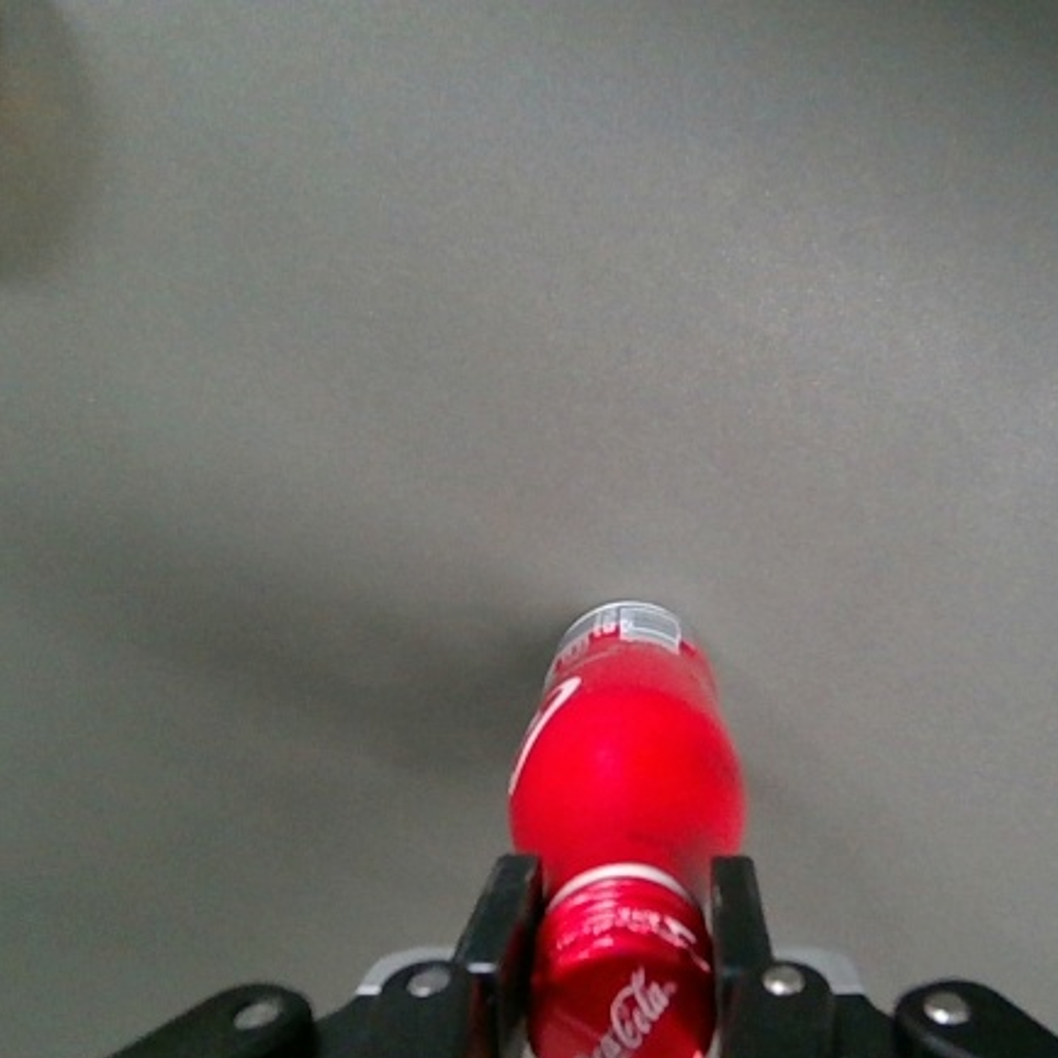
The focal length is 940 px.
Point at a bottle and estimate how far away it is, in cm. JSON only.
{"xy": [626, 784], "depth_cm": 16.2}
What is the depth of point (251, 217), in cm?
26.8
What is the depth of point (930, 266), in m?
0.288
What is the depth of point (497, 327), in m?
0.279
